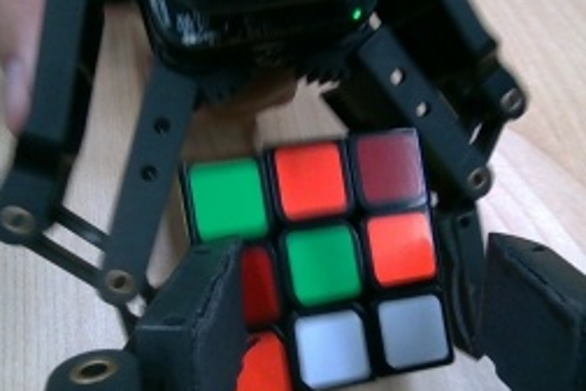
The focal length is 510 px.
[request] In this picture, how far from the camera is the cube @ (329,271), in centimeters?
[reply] 9.3
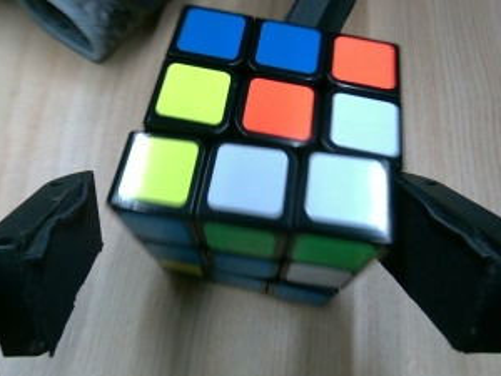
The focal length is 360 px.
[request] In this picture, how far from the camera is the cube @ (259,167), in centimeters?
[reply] 6.9
